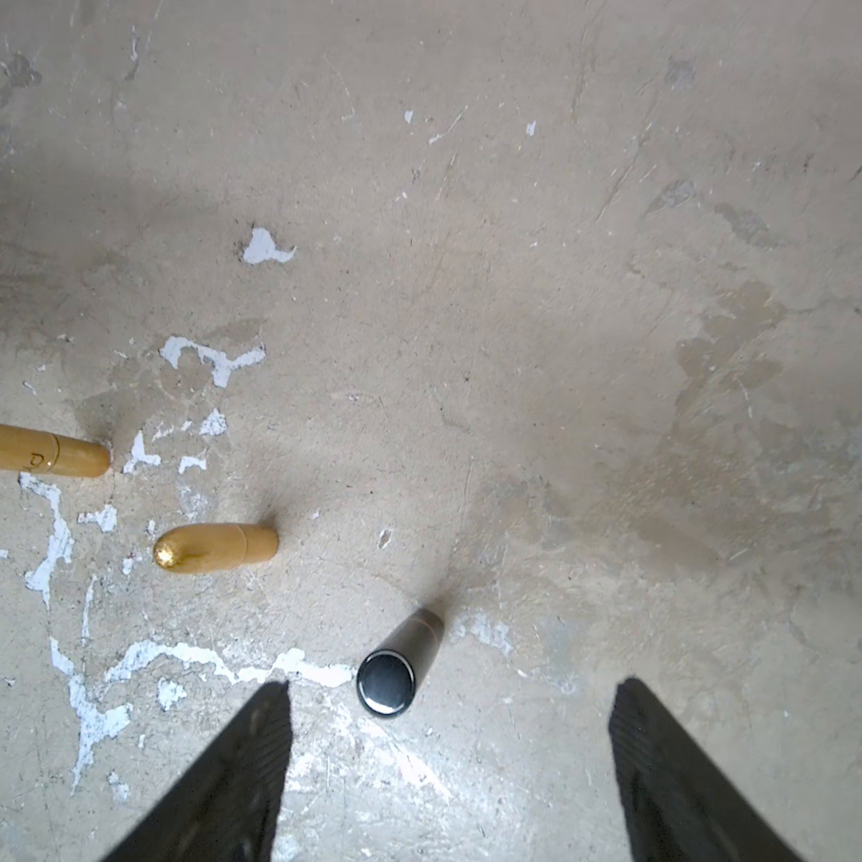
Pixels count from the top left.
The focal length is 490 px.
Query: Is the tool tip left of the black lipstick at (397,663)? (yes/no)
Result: no
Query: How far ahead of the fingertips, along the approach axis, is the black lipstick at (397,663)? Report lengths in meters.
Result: That'd be 0.047 m.
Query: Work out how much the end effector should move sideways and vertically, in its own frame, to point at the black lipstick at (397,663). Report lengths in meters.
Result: It's 0.017 m left and 0.045 m down.
